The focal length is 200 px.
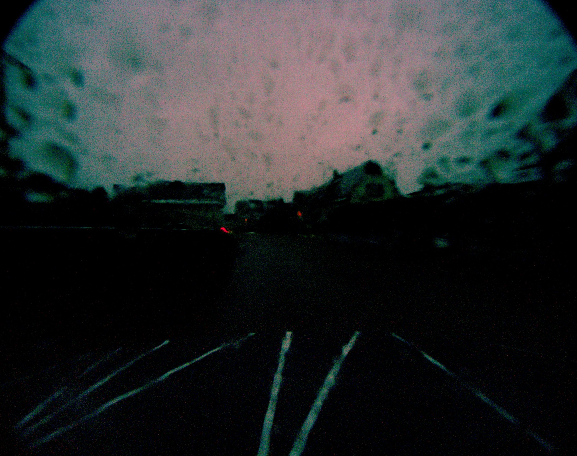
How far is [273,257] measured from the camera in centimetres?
1174

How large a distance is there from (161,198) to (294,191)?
40.2 metres

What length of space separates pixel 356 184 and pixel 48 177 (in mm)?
21934

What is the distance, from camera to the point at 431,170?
25228 mm

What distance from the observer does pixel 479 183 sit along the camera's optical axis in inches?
1387

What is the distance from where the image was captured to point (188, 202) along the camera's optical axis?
30.6 meters

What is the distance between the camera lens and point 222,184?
121 ft

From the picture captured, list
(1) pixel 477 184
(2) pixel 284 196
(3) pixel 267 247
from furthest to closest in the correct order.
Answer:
1. (2) pixel 284 196
2. (1) pixel 477 184
3. (3) pixel 267 247

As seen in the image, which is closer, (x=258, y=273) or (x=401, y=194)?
(x=258, y=273)

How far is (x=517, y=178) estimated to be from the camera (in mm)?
5871

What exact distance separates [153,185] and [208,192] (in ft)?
28.1

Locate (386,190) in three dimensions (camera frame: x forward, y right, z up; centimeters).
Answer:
(2202, 1049, 434)

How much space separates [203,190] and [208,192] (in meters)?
1.04

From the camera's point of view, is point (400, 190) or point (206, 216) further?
point (206, 216)

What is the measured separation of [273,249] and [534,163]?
13.8m

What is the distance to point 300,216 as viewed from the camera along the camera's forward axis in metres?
39.9

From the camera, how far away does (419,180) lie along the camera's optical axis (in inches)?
1027

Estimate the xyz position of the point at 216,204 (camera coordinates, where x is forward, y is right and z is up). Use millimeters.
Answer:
(31616, -11486, 4097)

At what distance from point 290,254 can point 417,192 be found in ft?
144

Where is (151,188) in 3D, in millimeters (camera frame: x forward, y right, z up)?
(31684, -21611, 6487)

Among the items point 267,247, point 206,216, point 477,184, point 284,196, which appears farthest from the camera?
point 284,196

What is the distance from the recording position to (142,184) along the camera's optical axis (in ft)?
106

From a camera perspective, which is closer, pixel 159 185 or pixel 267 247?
pixel 267 247
